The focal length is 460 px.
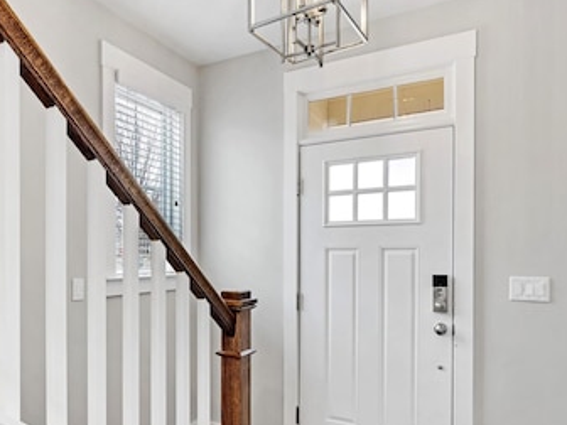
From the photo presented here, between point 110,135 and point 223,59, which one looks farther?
point 223,59

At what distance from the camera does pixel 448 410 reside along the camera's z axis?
7.68ft

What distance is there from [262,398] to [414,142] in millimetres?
1794

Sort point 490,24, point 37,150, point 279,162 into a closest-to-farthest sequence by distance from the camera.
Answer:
point 37,150
point 490,24
point 279,162

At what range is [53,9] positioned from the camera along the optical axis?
2.22 meters

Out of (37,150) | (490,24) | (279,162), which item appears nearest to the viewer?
(37,150)

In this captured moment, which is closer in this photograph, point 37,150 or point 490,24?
point 37,150

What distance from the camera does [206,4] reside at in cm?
252

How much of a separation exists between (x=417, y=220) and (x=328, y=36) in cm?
124

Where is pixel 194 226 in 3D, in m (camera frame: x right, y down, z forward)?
(-0.62, 0.11, 3.12)

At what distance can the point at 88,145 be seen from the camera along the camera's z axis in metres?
1.04

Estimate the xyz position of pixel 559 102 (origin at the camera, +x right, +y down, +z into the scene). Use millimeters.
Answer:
(1272, -498, 2287)

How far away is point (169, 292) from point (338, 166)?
1.29 meters

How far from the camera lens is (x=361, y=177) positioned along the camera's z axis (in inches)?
106

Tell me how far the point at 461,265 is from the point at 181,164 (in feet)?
5.94

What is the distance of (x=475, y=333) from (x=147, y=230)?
5.94 ft

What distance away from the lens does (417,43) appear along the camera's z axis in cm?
260

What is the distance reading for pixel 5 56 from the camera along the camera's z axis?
87cm

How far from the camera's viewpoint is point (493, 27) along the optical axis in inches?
96.3

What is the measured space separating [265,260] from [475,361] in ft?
4.30

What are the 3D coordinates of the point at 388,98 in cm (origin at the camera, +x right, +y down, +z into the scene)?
(58, -63, 272)

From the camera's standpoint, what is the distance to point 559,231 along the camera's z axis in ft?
7.29

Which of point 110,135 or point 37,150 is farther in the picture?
point 110,135
